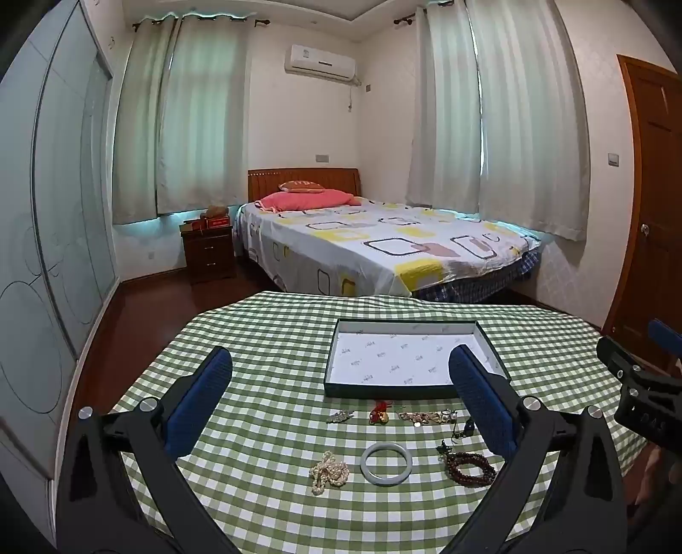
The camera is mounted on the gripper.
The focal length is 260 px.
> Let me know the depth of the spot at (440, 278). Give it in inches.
approximately 34.8in
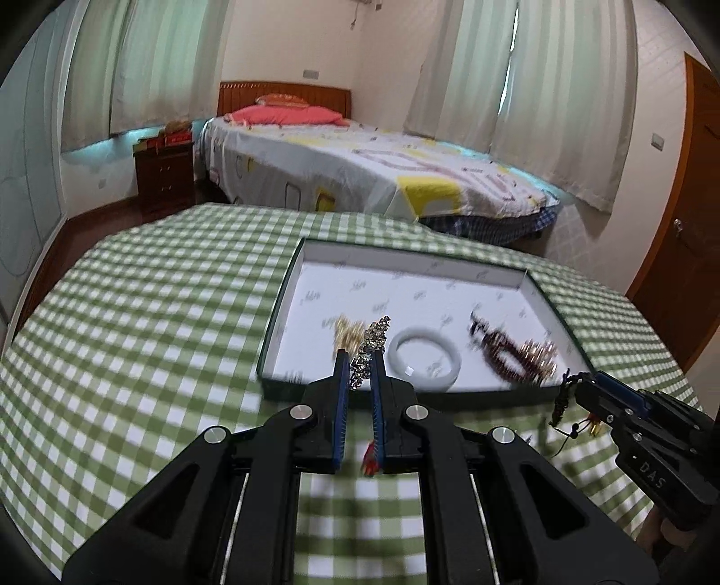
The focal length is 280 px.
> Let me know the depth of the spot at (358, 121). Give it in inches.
approximately 96.1in
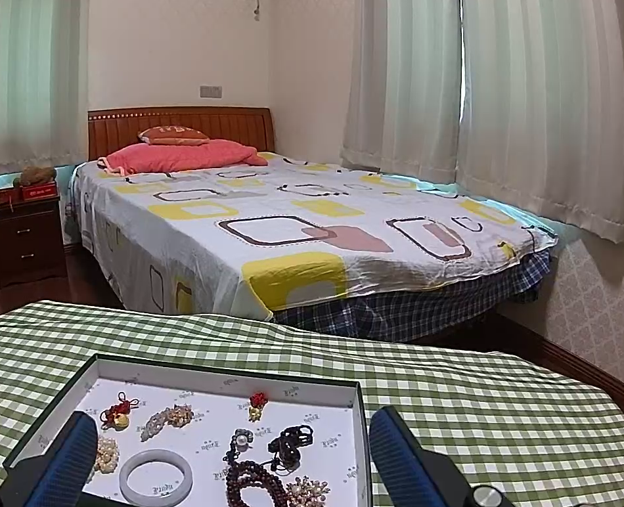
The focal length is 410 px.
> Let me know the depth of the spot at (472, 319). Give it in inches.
approximately 48.2in
